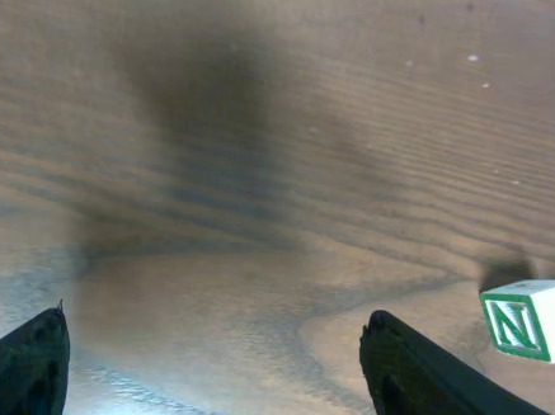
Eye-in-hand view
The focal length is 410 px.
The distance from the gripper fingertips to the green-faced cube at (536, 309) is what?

6.5 inches

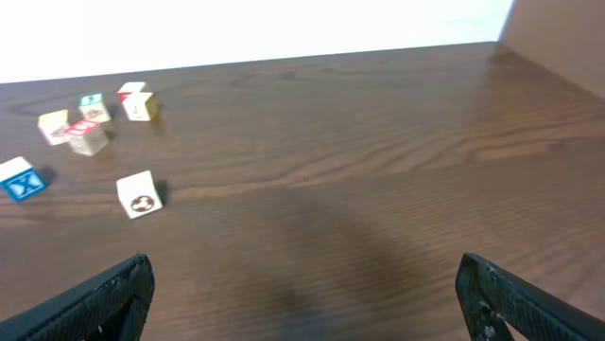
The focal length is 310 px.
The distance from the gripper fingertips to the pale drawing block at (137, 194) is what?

9.8 inches

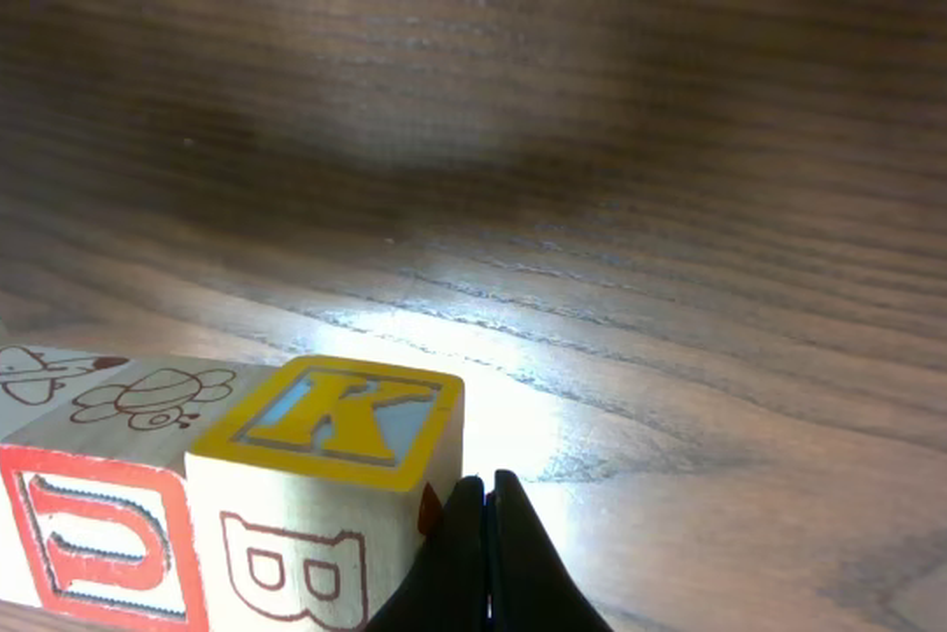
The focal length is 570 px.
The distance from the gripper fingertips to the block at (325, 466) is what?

1.2 inches

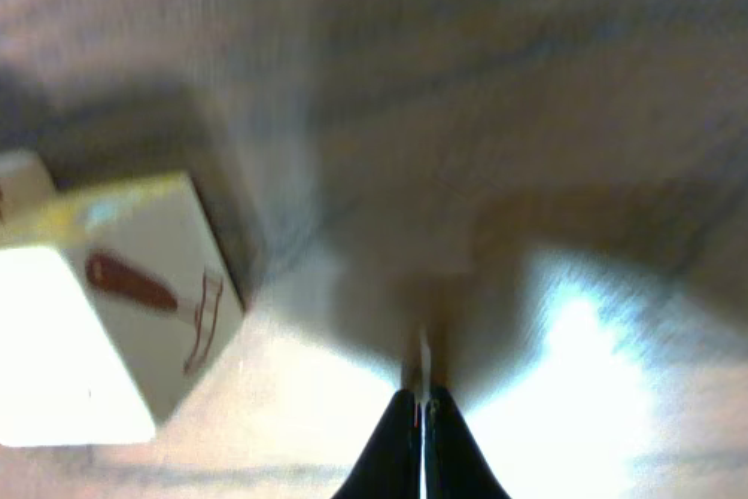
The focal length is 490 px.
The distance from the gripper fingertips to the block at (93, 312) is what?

2.3 inches

